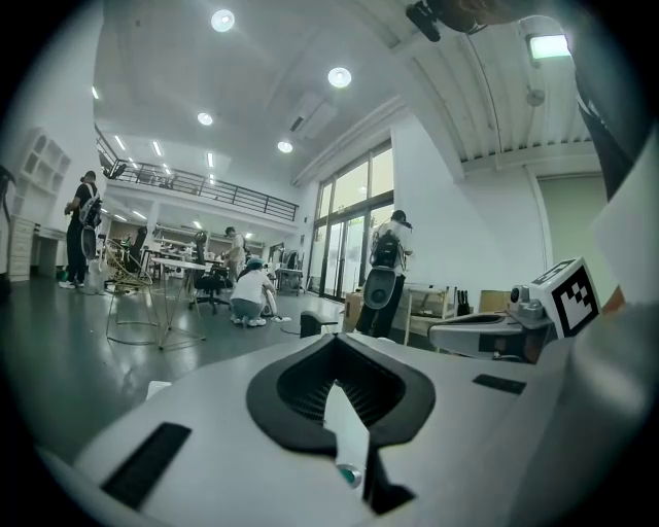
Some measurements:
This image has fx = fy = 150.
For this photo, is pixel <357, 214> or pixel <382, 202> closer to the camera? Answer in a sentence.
In this photo, of pixel <357, 214> and pixel <382, 202>, the one closer to the camera is pixel <382, 202>.
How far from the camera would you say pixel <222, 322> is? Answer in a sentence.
Pixel <222, 322> sits 1.54 metres from the camera.
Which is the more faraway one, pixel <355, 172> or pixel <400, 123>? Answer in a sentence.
Out of pixel <355, 172> and pixel <400, 123>, the one further from the camera is pixel <355, 172>.
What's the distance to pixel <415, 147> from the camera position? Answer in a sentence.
From the viewpoint of this photo, pixel <415, 147> is 2.50 metres away.
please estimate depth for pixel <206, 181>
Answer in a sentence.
Seen from the camera, pixel <206, 181> lies at a depth of 4.28 metres.
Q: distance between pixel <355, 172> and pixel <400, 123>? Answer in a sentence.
The 3D distance between pixel <355, 172> and pixel <400, 123> comes to 1.88 metres.
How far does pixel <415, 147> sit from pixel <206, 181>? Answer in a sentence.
A string stretched from pixel <206, 181> to pixel <415, 147> would measure 6.38 metres.
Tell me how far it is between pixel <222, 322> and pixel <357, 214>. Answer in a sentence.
A straight line from pixel <222, 322> to pixel <357, 214> would be 3.70 metres long.
